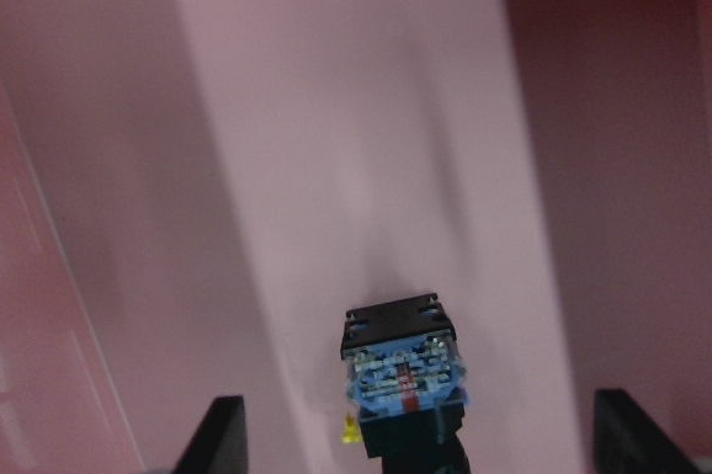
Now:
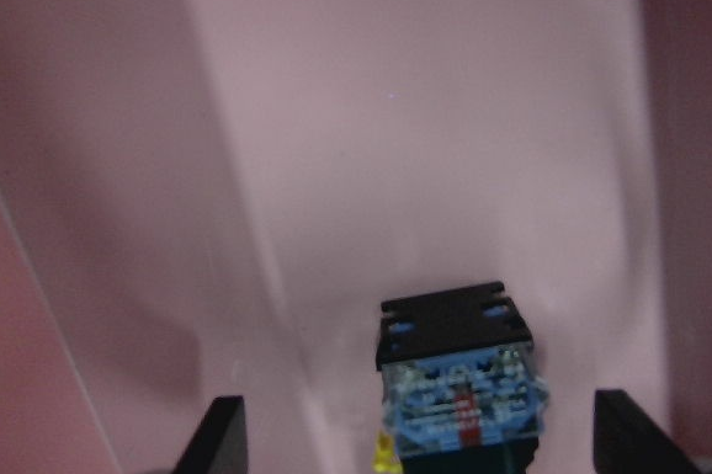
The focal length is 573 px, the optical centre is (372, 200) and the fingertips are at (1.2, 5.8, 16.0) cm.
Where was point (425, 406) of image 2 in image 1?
[376, 381]
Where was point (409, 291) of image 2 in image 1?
[367, 302]
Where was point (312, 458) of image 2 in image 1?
[294, 439]
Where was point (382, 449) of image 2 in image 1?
[348, 426]
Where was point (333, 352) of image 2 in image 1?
[310, 352]
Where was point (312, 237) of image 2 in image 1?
[293, 265]
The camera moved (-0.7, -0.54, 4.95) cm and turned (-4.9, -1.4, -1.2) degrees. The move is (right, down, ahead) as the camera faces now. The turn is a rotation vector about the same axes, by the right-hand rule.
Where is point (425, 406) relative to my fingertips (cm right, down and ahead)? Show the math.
Match in image 1: (376, 381)
Lens distortion: small
With the camera's turn undone = (376, 381) rotated by (4.9, 1.4, 1.2) degrees = (387, 329)
Parallax in y = 329 - 406 = -77 px
Pixels from centre = 329 - 200 = 129 px
Depth = (focal length * move down - pixels from centre * move ahead) / parallax = (573 * (-0.54) - 129 * 4.95) / (-77) = (-309.42 - 638.55) / (-77) = -947.97 / (-77) = 12.3 cm
Right of the camera = (x - centre x) * depth / focal length = (425 - 372) * 12.3 / 573 = 1.1 cm
Down from the camera = (y - centre y) * depth / focal length = (406 - 200) * 12.3 / 573 = 4.4 cm
Offset = (right, down, depth) - fingertips = (1.1, 4.4, 12.3) - (1.2, 5.8, 16.0) = (-0.1, -1.4, -3.7) cm
Would closing now pinch that exact spot? maybe
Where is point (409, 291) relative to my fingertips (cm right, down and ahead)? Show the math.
Match in image 1: (367, 302)
Lens distortion: small
With the camera's turn undone = (367, 302) rotated by (4.9, 1.4, 1.2) degrees = (379, 252)
Parallax in y = 252 - 291 = -39 px
Pixels from centre = 252 - 200 = 52 px
Depth = (focal length * move down - pixels from centre * move ahead) / parallax = (573 * (-0.54) - 52 * 4.95) / (-39) = (-309.42 - 257.4) / (-39) = -566.82 / (-39) = 14.5 cm
Right of the camera = (x - centre x) * depth / focal length = (409 - 372) * 14.5 / 573 = 0.9 cm
Down from the camera = (y - centre y) * depth / focal length = (291 - 200) * 14.5 / 573 = 2.3 cm
Offset = (right, down, depth) - fingertips = (0.9, 2.3, 14.5) - (1.2, 5.8, 16.0) = (-0.3, -3.5, -1.5) cm
Would closing now pinch that exact spot? no
